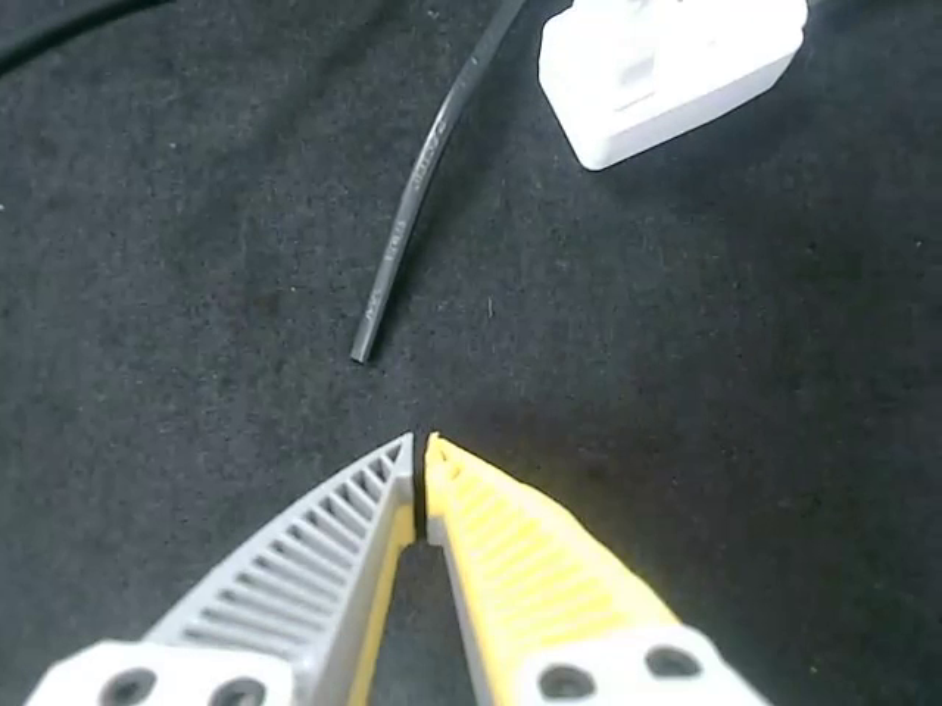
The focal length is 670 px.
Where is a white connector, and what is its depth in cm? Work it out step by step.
Pixel: (636, 72)
Opposite edges: (542, 84), (773, 84)
Span in pixels = 773 - 542 = 231 px
Real span ≈ 5.1 cm
Distance = focal length · real span / span in pixels = 670 · 5.1 / 231 = 14.8 cm
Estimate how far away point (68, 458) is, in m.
0.15
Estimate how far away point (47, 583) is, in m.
0.15
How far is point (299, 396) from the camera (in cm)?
14.9
